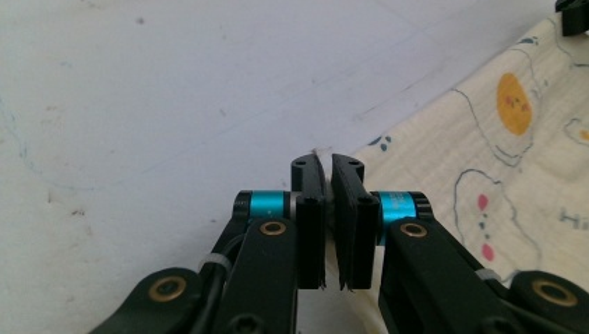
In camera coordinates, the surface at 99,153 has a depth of 15 cm.
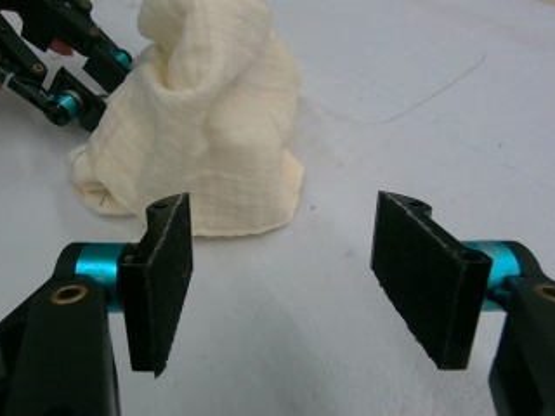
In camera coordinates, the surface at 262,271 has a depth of 17 cm.
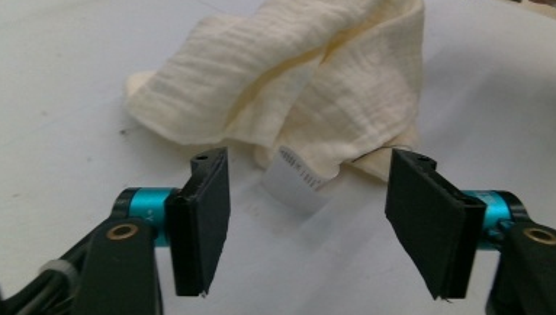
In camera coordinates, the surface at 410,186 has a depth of 9 cm.
